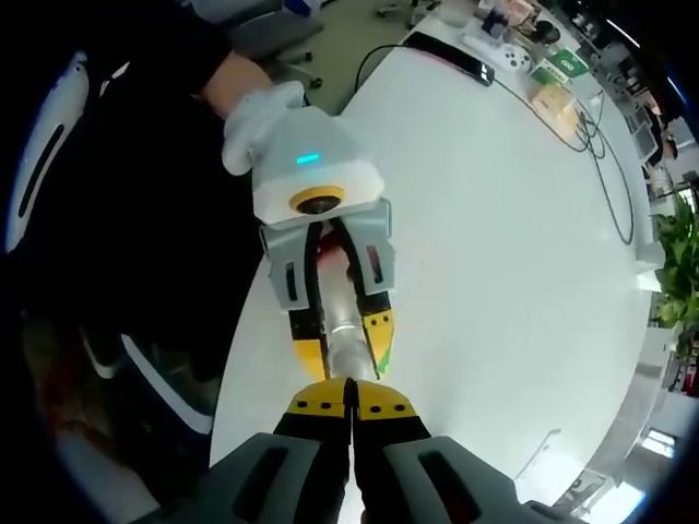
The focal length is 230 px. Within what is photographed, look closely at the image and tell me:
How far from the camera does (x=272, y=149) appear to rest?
8.7 centimetres

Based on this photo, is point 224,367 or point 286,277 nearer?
point 286,277

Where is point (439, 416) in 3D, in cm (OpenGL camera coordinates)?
(9.7, -18.0, -23.1)

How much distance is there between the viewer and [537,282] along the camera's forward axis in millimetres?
249

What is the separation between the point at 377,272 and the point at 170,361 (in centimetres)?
29.7

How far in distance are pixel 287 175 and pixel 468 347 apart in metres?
0.249

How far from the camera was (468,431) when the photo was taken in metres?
0.234

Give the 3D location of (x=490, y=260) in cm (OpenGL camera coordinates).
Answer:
(15.3, 1.1, -24.0)

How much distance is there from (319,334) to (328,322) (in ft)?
0.221

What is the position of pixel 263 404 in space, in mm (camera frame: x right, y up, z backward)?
(-107, -150, -210)

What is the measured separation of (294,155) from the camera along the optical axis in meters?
0.086

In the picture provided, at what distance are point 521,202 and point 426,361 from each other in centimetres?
24.0

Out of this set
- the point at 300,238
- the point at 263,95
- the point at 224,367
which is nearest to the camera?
the point at 263,95

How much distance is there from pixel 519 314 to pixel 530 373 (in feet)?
0.339

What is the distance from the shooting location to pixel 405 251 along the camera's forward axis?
23.0cm

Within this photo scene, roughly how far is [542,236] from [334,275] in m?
0.288

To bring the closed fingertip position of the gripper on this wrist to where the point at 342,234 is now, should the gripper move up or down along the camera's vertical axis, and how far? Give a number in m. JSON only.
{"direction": "up", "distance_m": 0.080}

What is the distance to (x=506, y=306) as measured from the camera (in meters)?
0.242

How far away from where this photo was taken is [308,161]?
0.087 metres

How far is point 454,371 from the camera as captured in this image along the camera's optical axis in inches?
9.19

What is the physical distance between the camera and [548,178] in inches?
10.15

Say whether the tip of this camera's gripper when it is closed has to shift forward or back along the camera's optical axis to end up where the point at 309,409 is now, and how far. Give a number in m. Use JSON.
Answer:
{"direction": "back", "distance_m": 0.051}

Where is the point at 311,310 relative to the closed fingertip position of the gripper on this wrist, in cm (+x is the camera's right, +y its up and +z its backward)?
(-4.4, 2.8, -2.6)

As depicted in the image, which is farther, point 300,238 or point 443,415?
point 443,415

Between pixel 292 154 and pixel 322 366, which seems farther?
pixel 322 366

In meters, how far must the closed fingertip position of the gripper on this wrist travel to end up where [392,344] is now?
0.104

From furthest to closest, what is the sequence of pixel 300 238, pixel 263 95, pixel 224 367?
1. pixel 224 367
2. pixel 300 238
3. pixel 263 95
